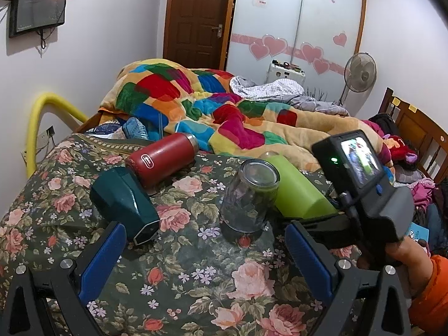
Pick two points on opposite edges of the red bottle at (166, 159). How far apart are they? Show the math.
Physical size ≈ 5.7 cm
Edge pixels: (155, 142), (174, 172)
Apparent size = √((174 − 155)² + (172 − 142)²) = 36 px
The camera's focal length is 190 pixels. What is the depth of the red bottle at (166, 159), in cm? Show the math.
Distance = focal length × physical size / apparent size = 190 × 5.7 / 36 = 30.1 cm
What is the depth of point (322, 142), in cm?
15.9
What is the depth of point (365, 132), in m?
0.54
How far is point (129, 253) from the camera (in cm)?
21.3
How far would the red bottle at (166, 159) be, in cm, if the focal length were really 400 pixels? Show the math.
Distance = focal length × physical size / apparent size = 400 × 5.7 / 36 = 63.3 cm
